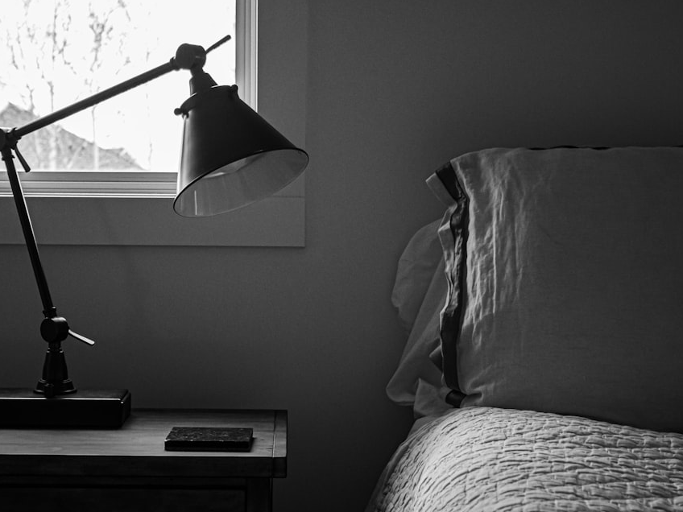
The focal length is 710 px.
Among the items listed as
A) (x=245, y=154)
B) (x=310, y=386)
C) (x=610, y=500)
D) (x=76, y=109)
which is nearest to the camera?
(x=610, y=500)

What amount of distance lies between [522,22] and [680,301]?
29.7 inches

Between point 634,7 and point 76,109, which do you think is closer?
point 76,109

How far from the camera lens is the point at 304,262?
1545 millimetres

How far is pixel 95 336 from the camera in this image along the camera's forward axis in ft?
5.07

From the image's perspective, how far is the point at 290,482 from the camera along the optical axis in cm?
155

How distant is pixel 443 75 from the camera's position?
155cm

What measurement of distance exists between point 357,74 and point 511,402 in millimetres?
795

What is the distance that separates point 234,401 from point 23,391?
43cm

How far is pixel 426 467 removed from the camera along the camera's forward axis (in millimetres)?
1025

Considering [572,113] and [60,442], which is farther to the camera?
[572,113]

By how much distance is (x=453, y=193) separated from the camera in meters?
1.33

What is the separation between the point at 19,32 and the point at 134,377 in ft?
2.74

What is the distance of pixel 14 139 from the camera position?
4.02 feet

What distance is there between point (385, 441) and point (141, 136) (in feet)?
2.92

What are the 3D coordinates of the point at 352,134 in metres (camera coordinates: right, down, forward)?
(0.02, -0.26, 1.55)

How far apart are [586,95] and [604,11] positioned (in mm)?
185

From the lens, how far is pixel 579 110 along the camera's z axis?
5.14 ft

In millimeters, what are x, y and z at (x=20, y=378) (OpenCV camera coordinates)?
(-703, 269, 1545)

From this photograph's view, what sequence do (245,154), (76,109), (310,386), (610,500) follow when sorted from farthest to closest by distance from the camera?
(310,386), (76,109), (245,154), (610,500)

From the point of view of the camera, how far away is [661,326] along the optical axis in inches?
42.1

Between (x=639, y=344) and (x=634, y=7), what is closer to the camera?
(x=639, y=344)

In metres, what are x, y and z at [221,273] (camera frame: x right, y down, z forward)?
(-0.26, 0.04, 1.54)
